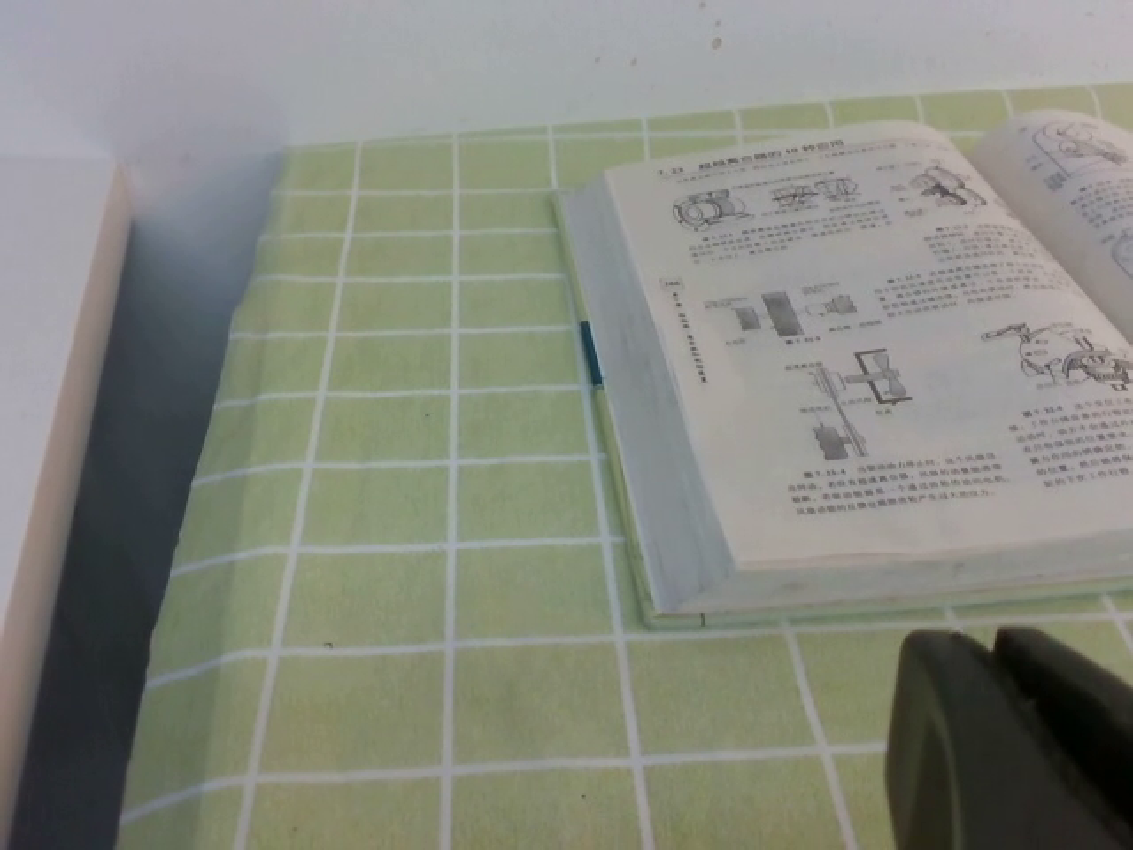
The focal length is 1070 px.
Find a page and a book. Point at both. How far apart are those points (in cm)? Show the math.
Page: at (903, 385), depth ≈ 37.4 cm
Book: at (859, 332), depth ≈ 40.1 cm
Difference across the image ≈ 2.3 cm
Depth difference = 40.1 - 37.4 = 2.7 cm
Straight-line distance = √(difference across the image² + depth difference²) = √(2.3² + 2.7²) = 3.5 cm
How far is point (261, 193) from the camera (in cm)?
57.8
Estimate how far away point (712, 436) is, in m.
0.366
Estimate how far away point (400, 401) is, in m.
0.404
